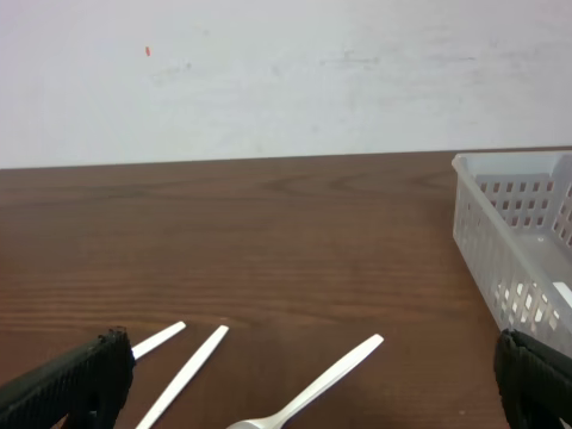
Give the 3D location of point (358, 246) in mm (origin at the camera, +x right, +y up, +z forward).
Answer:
(77, -33, 406)

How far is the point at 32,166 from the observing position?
0.637 m

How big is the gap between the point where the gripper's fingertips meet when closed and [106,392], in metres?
0.047

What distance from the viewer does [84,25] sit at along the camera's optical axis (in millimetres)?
521

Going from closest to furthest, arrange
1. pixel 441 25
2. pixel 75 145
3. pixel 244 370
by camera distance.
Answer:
pixel 244 370, pixel 441 25, pixel 75 145

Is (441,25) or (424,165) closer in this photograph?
(441,25)

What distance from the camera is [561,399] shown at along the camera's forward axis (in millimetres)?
68

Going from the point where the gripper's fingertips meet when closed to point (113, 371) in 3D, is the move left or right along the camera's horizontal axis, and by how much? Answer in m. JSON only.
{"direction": "left", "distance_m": 0.045}

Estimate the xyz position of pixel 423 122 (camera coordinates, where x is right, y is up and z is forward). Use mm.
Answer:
(211, 142, 581)

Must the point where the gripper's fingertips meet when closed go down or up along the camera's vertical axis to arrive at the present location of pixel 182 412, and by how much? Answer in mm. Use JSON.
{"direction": "down", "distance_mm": 99}

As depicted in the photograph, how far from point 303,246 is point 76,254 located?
0.244m

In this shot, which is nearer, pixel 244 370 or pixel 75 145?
pixel 244 370

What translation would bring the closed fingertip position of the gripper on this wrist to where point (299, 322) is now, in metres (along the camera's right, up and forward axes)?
(0.007, -0.056, 0.228)

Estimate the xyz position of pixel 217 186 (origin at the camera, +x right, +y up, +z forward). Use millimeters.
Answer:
(-94, 39, 545)

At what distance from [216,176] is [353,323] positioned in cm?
33.2

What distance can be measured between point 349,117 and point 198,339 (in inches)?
15.67

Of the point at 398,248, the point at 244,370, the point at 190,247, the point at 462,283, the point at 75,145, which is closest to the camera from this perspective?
the point at 244,370

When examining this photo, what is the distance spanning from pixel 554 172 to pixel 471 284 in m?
0.143

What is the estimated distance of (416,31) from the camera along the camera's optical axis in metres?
0.510

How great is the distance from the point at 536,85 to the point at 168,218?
21.78 inches

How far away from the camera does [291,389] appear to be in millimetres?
270

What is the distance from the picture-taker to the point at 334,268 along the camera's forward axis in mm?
378

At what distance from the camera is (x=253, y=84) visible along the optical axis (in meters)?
0.555

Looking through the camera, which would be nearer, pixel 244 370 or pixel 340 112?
pixel 244 370

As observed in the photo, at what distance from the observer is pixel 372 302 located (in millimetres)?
336

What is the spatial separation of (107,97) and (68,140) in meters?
0.102

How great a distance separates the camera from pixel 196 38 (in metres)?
0.525
